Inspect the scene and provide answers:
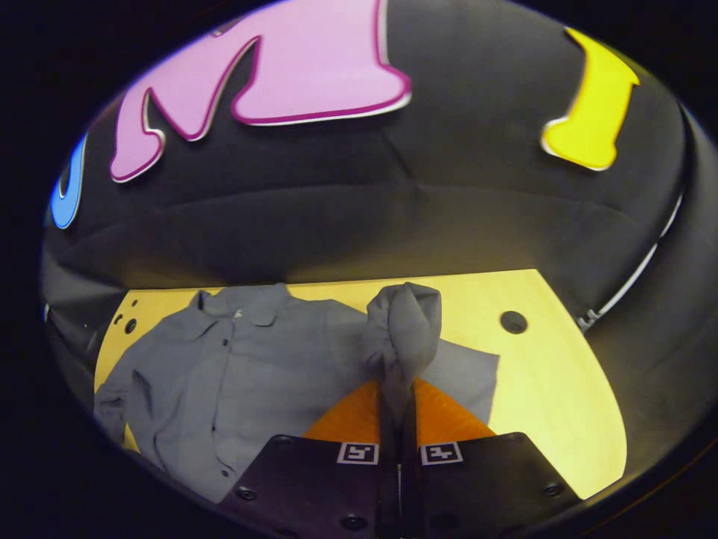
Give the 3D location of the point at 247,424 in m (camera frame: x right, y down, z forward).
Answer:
(-0.160, 0.225, 0.228)

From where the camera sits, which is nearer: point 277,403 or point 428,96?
point 428,96

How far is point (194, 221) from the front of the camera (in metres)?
0.27

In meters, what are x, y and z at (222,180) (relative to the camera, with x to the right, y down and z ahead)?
(-0.155, -0.110, 0.217)

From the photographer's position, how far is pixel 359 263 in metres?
0.39

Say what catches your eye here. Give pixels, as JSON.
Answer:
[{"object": "bunched sleeve cuff", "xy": [405, 326]}]

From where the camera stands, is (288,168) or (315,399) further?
(315,399)

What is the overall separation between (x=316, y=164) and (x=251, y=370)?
32.0 cm

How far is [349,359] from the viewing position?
11.81 inches

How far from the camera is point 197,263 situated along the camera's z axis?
1.167 feet

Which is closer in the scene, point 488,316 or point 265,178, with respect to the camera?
point 265,178

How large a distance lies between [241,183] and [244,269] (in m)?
0.20

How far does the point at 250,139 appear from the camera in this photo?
0.592 feet

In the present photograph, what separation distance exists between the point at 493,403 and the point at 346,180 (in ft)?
1.18

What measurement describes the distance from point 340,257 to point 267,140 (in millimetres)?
230

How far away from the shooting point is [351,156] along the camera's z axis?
0.699ft

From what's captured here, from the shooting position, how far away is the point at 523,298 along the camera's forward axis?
37.5 cm

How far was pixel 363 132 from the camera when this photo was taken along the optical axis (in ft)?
0.62
